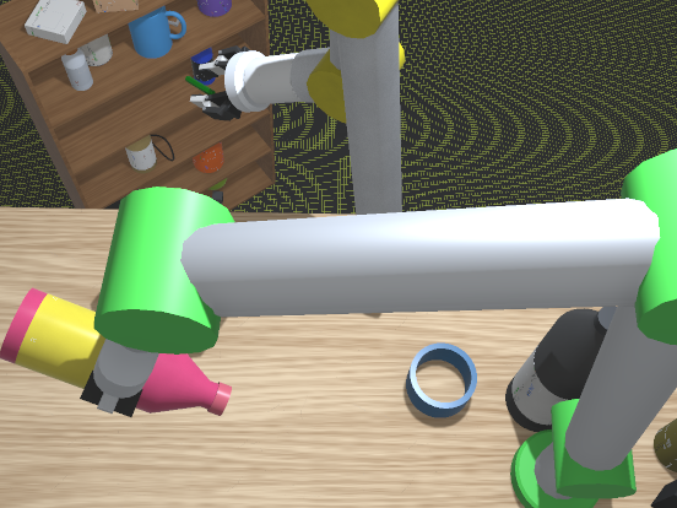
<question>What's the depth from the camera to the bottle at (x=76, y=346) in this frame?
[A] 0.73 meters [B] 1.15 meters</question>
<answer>A</answer>
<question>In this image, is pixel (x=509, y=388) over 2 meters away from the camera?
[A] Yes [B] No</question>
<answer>B</answer>
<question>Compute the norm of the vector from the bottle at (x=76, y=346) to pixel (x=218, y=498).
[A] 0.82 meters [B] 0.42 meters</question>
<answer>B</answer>
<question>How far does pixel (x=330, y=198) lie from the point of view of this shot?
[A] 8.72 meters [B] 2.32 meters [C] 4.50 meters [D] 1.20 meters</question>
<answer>B</answer>
